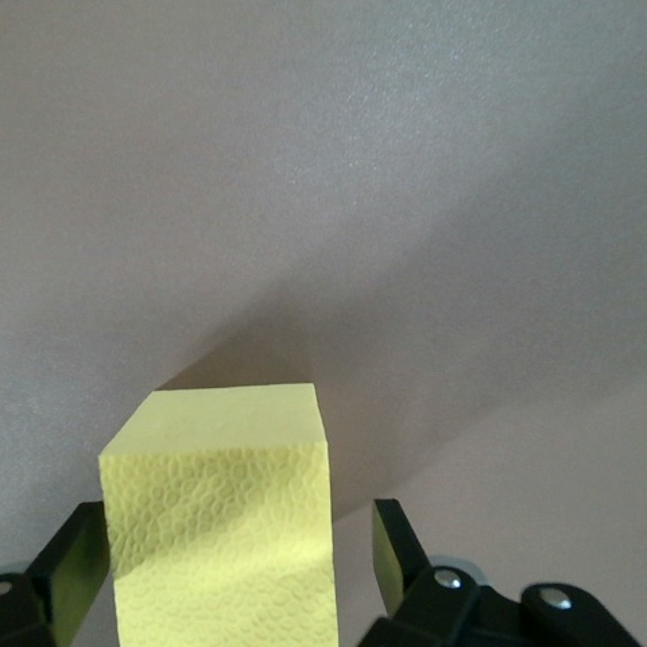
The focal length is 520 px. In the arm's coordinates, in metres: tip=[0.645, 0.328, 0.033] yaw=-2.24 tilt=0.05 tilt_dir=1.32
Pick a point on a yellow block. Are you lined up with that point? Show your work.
Yellow block: at (223, 520)
Spot straight below the gripper: (239, 515)
Error right in the image ≈ -0.001 m
Error up in the image ≈ 0.013 m
Image right, in the arm's axes = (cos(yaw), sin(yaw)) = (cos(-2.24), sin(-2.24)) = (-0.620, -0.784)
Image up, in the arm's axes = (-sin(yaw), cos(yaw)) = (0.784, -0.620)
Move = error right * image right + error up * image up = -0.001 * (-0.620, -0.784) + 0.013 * (0.784, -0.620) = (0.011, -0.007) m
Goal = tip + move = (0.645, 0.328) + (0.011, -0.007) = (0.656, 0.321) m
Distance to move = sqrt(0.011^2 + (-0.007)^2) = 0.013 m
Lined up (within 0.02 m)? 0.013 < 0.02, so yes
